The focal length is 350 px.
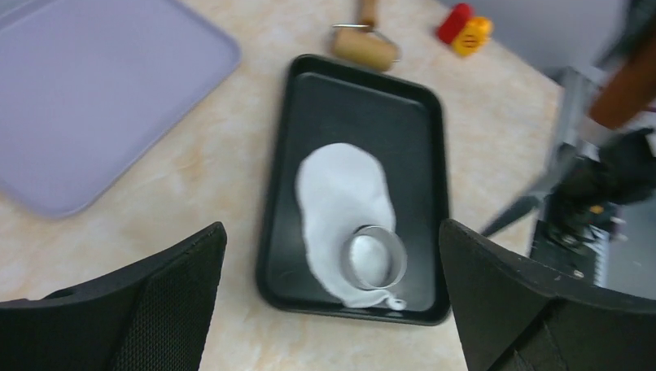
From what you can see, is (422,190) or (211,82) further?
(422,190)

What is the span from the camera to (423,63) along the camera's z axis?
59.2 centimetres

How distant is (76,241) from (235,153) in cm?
18.4

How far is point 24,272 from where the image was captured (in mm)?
326

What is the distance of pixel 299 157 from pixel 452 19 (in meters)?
0.38

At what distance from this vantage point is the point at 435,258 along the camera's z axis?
0.46 m

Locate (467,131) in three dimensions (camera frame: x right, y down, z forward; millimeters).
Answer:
(226, -87, 563)

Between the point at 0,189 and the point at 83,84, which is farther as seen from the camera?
the point at 83,84

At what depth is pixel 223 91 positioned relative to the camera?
1.499 ft

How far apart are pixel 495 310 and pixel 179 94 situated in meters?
0.43

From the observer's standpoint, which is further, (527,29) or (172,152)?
(527,29)

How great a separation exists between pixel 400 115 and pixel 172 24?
341mm

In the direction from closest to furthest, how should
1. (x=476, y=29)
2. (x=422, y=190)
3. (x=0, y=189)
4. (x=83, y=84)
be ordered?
(x=0, y=189)
(x=83, y=84)
(x=422, y=190)
(x=476, y=29)

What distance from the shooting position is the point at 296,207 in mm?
428

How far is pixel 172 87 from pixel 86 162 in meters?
0.13

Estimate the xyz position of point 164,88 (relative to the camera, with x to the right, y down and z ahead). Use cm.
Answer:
(-20.0, -11.9, 43.1)

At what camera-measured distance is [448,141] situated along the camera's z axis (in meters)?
0.54

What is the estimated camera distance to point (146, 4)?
0.47 meters

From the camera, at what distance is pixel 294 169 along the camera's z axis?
445mm

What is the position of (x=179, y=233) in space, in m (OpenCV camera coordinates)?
(-0.158, 0.051, 0.378)

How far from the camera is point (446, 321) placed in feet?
1.41

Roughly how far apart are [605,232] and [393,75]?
17.05 inches

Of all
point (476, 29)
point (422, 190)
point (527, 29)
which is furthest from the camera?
point (527, 29)
